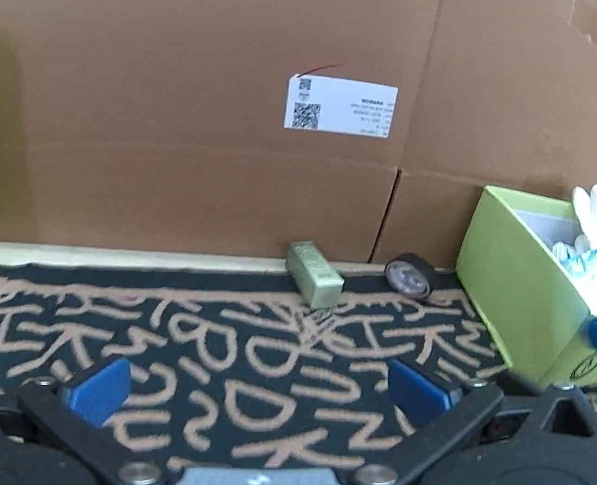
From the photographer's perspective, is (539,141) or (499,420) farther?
(539,141)

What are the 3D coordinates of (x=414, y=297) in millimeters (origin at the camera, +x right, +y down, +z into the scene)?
(99, 45, 330)

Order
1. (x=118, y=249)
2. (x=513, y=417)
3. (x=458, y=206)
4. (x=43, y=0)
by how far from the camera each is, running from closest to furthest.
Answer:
1. (x=513, y=417)
2. (x=43, y=0)
3. (x=118, y=249)
4. (x=458, y=206)

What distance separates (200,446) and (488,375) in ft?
0.69

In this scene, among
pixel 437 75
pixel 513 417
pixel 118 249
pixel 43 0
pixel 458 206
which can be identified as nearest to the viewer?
pixel 513 417

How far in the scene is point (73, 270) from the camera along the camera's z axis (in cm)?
27.6

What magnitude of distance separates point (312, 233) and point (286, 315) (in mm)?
84

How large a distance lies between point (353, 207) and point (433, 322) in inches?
4.51

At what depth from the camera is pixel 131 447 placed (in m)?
0.17

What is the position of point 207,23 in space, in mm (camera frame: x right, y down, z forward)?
(-56, -143, 230)

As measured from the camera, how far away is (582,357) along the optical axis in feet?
0.76

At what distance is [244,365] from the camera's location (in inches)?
9.36

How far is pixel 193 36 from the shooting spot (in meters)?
0.23

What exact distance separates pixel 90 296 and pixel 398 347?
0.728 ft

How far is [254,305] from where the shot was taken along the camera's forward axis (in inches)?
11.30

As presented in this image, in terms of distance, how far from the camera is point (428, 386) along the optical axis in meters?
0.10

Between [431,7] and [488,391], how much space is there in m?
0.26

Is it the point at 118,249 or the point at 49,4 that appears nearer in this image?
the point at 49,4

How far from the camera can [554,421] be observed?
0.08 metres

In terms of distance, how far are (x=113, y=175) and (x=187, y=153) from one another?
0.06 meters

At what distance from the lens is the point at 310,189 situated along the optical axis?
314 mm

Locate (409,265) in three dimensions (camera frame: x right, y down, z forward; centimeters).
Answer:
(9.3, 1.9, 32.9)

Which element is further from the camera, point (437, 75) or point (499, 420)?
point (437, 75)
